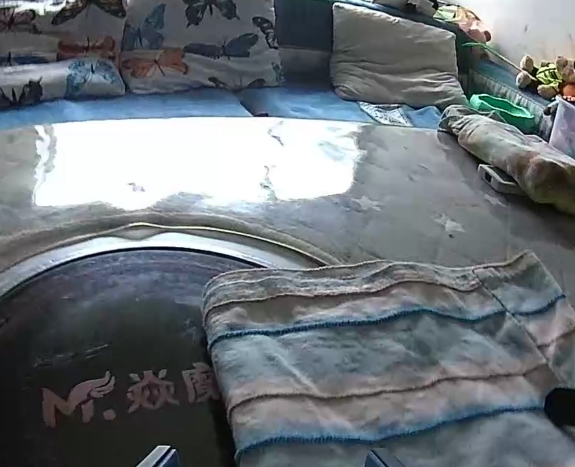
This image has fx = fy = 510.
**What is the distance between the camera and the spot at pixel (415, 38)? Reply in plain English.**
Its depth is about 2.05 m.

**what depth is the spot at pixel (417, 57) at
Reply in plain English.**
Estimated at 2.06 m.

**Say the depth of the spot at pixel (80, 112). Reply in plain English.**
Approximately 1.38 m.

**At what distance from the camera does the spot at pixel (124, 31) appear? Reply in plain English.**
Roughly 1.64 m.

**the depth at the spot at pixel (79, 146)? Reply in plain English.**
About 0.43 m from the camera.

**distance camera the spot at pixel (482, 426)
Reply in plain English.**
It's about 0.21 m away.

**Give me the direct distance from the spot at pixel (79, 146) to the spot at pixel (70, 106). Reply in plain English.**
The distance is about 1.14 m.

